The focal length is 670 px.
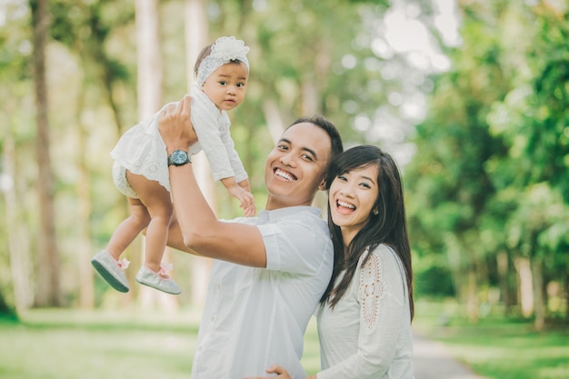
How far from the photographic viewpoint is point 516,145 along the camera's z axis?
38.1 feet

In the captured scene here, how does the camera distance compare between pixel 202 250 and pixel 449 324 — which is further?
pixel 449 324

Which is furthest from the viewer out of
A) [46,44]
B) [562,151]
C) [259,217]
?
[46,44]

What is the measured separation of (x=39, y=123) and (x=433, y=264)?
43.1 meters

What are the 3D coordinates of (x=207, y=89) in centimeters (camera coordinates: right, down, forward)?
(-36, -47, 318)

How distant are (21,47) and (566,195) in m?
19.8

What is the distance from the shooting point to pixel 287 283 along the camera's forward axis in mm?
2951

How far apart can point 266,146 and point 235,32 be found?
7.51 m

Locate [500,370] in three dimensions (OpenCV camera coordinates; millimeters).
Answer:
(3815, 3196, 11859)

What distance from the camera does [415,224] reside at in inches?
1069

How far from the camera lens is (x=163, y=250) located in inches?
132

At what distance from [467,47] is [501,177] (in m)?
3.68

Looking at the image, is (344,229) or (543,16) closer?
(344,229)

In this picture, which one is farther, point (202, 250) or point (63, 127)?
point (63, 127)

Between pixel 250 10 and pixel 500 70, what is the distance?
36.1 feet

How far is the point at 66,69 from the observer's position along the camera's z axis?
27891 millimetres

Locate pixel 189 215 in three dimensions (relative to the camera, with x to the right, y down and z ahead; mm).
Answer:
(-386, 107, 2730)

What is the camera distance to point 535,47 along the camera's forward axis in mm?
8969

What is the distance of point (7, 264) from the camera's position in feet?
155

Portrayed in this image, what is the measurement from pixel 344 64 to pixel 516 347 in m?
14.0

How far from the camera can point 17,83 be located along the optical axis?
2738 cm

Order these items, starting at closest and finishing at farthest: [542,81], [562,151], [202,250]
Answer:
[202,250] → [542,81] → [562,151]

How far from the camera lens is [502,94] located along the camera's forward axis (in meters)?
17.8
